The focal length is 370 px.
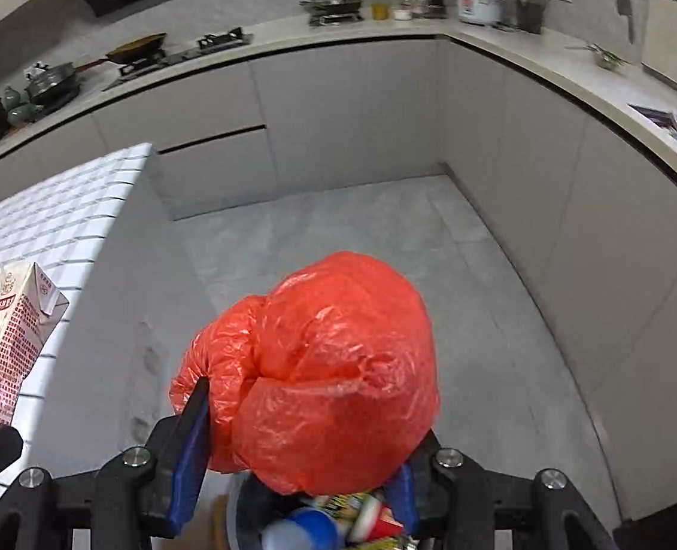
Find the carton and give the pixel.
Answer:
[2, 352]

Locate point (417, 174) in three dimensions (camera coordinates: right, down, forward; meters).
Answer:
(0.427, -0.530, 1.881)

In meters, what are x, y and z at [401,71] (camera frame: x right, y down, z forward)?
(0.310, -0.909, 1.464)

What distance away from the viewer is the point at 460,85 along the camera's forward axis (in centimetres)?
136.5

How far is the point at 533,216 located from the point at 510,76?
1.580 feet

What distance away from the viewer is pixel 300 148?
168.2 cm

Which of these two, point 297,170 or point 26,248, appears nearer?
point 26,248

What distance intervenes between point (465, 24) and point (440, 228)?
1025mm

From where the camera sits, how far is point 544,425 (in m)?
0.956

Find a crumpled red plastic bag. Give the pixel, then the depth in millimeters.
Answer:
[328,381], 81 millimeters

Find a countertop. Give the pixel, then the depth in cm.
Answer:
[555, 58], 91.1 cm

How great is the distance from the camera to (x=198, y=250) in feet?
5.439

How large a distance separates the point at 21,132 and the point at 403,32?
78.49 inches

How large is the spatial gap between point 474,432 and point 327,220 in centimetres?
112.3

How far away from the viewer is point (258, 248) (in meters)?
1.623

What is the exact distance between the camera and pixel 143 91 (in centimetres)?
131.1

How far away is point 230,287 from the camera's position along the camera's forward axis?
1.470 m

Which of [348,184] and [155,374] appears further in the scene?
[348,184]

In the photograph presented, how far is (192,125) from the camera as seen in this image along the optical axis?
1484 mm

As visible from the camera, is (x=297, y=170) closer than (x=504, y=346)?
No
